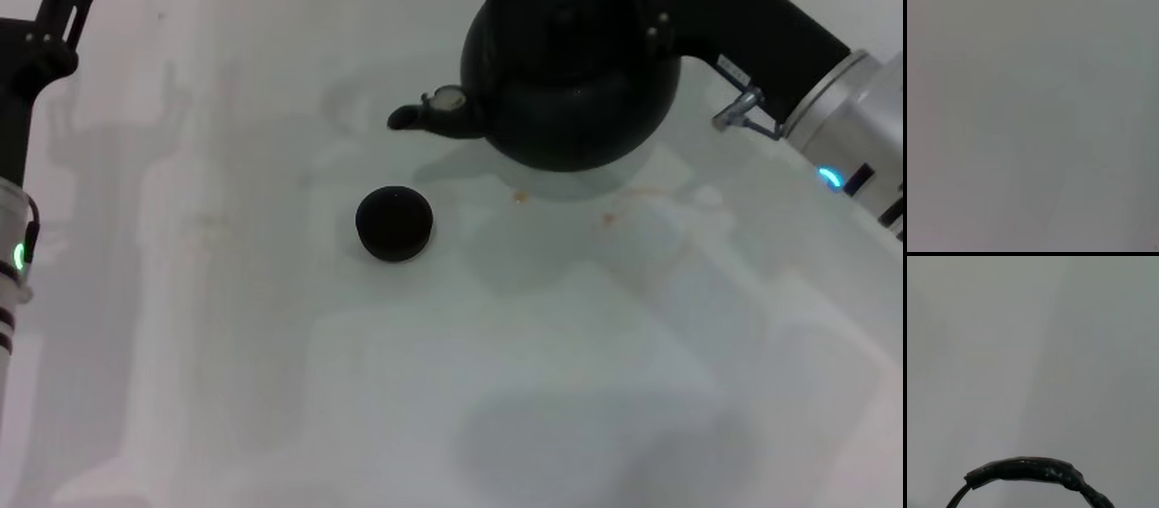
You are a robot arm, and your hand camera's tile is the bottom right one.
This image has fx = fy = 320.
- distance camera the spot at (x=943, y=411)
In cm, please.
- 53.0 cm.
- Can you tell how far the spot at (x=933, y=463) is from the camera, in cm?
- 53.5 cm.
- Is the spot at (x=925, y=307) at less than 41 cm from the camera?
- Nope.
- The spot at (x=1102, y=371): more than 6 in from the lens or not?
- Yep.
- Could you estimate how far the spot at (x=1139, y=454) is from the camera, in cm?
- 36.9 cm.
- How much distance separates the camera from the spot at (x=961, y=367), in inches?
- 20.3 in.
